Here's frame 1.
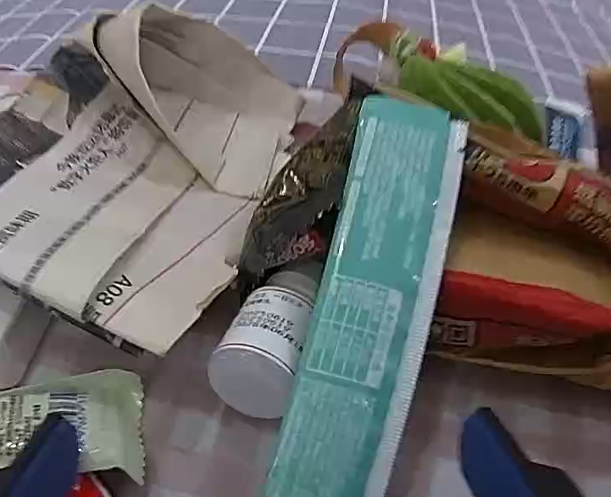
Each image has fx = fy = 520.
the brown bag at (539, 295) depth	0.126 m
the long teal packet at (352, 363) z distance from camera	0.118 m
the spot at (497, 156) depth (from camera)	0.142 m
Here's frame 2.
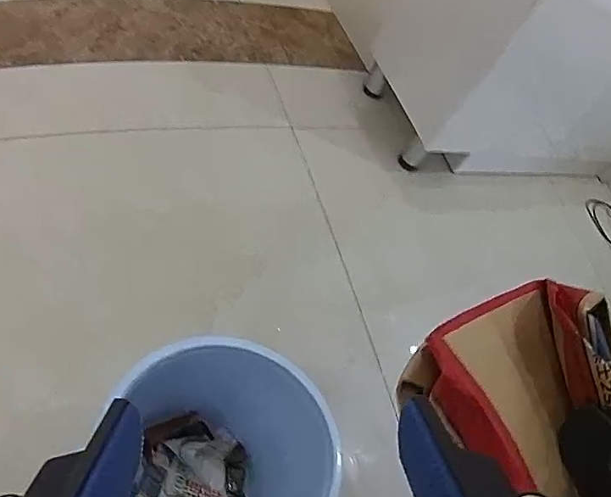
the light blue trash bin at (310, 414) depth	0.537 m
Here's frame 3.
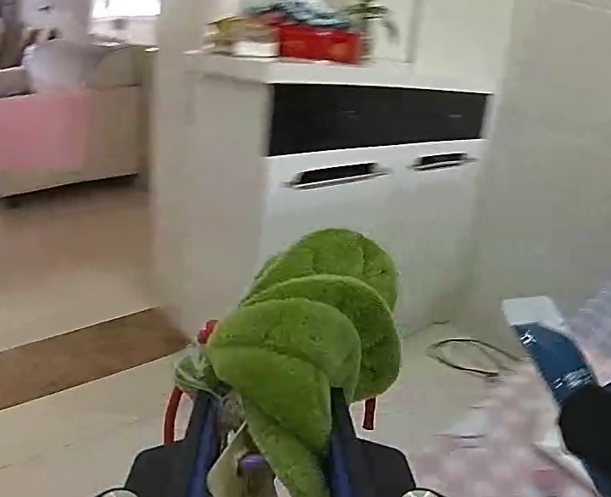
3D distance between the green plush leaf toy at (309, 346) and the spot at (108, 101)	2.703 m
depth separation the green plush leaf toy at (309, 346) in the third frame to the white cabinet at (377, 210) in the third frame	1.237 m
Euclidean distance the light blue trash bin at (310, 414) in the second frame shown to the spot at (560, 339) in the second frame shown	0.430 m
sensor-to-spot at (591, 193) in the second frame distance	1.487 m
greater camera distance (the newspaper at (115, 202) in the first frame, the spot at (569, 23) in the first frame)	The spot at (569, 23) in the first frame
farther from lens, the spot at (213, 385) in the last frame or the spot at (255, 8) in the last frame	The spot at (255, 8) in the last frame
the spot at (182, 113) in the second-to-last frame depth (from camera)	1.009 m
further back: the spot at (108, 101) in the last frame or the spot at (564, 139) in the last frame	The spot at (108, 101) in the last frame
